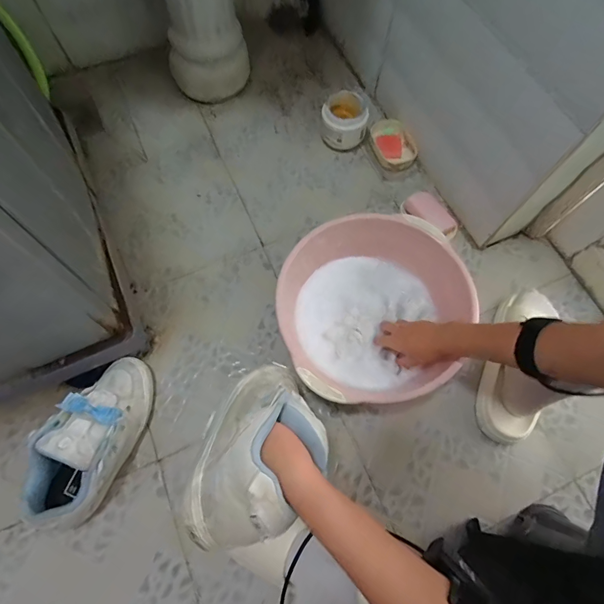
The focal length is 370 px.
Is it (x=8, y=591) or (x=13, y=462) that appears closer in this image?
(x=8, y=591)

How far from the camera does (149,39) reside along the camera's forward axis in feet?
2.92

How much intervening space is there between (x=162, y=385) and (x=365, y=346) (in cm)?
36.5

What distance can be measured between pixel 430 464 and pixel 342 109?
29.84 inches

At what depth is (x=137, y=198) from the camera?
798 mm

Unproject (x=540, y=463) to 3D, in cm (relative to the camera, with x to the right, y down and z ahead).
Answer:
(40.3, 27.4, 62.8)

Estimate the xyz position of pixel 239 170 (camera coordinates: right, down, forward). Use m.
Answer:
(-0.142, -0.296, 0.837)

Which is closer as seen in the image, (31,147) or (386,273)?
(31,147)

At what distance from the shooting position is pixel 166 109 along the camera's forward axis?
2.904 feet

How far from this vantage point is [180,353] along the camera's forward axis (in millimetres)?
668

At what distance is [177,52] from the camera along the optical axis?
83.0 centimetres

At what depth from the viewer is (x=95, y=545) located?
54.5cm

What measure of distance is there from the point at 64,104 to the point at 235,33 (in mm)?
441

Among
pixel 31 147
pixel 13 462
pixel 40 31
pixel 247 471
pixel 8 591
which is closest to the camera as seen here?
pixel 247 471

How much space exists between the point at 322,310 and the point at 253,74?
26.74 inches

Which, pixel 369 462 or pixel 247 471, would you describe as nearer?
pixel 247 471

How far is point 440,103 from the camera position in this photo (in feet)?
2.53

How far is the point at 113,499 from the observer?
586 mm

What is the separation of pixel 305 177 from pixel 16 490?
776 mm

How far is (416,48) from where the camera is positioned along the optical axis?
2.357 feet

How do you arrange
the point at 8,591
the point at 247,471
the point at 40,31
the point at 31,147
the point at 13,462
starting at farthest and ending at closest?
the point at 40,31, the point at 13,462, the point at 8,591, the point at 31,147, the point at 247,471

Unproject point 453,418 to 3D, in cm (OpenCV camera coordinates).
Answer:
(26.0, 20.0, 63.7)

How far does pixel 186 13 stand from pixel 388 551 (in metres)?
0.94
